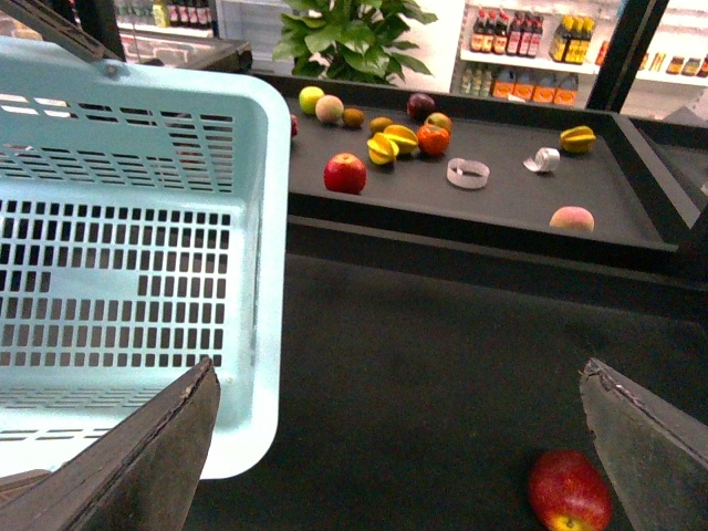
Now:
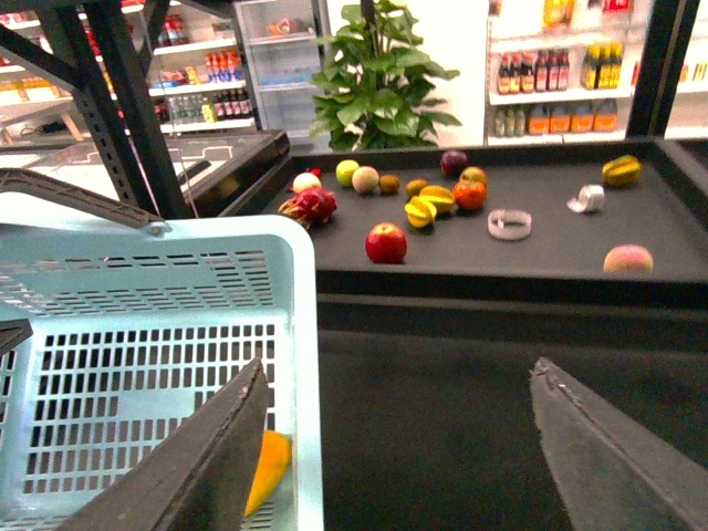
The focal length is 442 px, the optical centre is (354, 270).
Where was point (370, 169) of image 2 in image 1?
[335, 99]
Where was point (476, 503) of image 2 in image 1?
[410, 419]
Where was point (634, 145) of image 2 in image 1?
[593, 116]
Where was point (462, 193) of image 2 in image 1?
[426, 135]
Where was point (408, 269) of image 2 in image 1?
[366, 200]
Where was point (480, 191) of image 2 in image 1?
[444, 137]
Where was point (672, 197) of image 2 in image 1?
[618, 170]
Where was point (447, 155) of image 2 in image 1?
[415, 97]
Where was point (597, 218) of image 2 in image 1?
[550, 179]
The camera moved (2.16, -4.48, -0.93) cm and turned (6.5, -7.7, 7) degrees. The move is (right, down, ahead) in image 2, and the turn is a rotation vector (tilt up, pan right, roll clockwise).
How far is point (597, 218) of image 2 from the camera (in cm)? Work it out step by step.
In image 1: (550, 179)
Lens distortion: small
With the camera's turn undone = (550, 179) rotated by (-6.5, 7.7, -7) degrees = (610, 198)
Parallax in y = 198 - 218 = -20 px
Pixels from centre = 198 - 270 = -72 px
Depth = (focal length × move down - pixels from centre × move ahead) / parallax = (442 × (-4.48) - (-72) × (-0.93)) / (-20) = (-1980.16 - 66.96) / (-20) = -2047.12 / (-20) = 102.4 cm
